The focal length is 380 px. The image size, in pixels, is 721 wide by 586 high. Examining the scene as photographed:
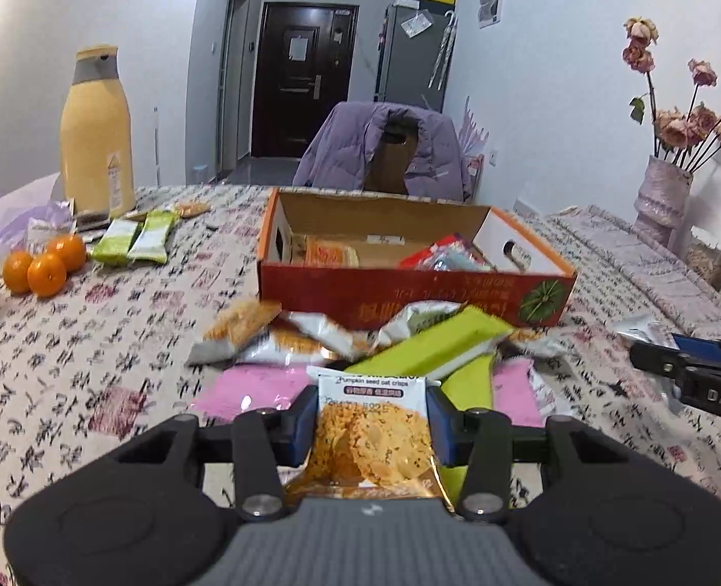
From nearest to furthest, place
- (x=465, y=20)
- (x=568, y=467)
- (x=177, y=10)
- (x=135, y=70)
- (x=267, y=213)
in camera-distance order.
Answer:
(x=568, y=467) < (x=267, y=213) < (x=177, y=10) < (x=135, y=70) < (x=465, y=20)

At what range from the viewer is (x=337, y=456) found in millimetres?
119

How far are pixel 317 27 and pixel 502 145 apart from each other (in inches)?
135.82

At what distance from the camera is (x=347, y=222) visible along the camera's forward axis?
0.536 metres

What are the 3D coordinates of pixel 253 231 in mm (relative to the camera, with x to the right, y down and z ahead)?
(-159, -91, 545)

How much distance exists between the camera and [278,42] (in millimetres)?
3876

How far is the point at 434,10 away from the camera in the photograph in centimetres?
248.3

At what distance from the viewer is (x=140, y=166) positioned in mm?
2470

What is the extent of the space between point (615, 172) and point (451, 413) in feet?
4.148

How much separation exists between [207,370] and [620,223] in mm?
957

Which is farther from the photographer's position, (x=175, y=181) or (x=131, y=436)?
(x=175, y=181)

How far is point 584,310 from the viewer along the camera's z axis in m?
0.445

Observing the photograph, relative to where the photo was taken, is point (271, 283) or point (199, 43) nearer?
point (271, 283)

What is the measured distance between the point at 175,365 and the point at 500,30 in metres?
2.369

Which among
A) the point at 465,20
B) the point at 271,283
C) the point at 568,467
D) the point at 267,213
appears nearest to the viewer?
the point at 568,467

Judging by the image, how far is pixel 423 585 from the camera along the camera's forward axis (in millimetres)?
40

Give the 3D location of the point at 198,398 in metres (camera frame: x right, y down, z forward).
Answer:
(-0.123, 0.079, 0.260)

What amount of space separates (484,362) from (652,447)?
191mm

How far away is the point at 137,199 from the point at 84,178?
165mm

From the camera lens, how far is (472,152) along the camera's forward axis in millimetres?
2252

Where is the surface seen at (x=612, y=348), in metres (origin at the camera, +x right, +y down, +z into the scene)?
(0.297, 0.064, 0.372)

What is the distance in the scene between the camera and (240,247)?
1.626ft

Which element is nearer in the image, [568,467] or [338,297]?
[568,467]
